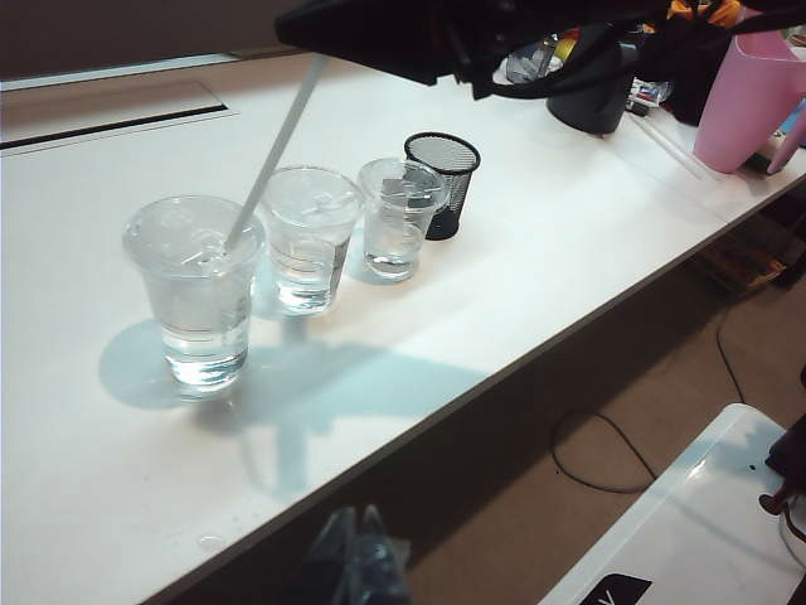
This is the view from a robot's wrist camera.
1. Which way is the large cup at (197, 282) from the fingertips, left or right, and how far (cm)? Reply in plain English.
I need to move sideways to line up with the large cup at (197, 282), and the move is 14.1 centimeters left.
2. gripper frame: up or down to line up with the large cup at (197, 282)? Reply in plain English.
In the gripper's frame, pointing straight at the large cup at (197, 282) requires the gripper to move down.
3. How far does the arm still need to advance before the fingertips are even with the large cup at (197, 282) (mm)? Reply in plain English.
Along the gripper's pointing direction, the large cup at (197, 282) lies ahead of the fingertips by 283 millimeters.
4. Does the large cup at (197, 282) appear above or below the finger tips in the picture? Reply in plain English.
The large cup at (197, 282) appears above the finger tips in the picture.
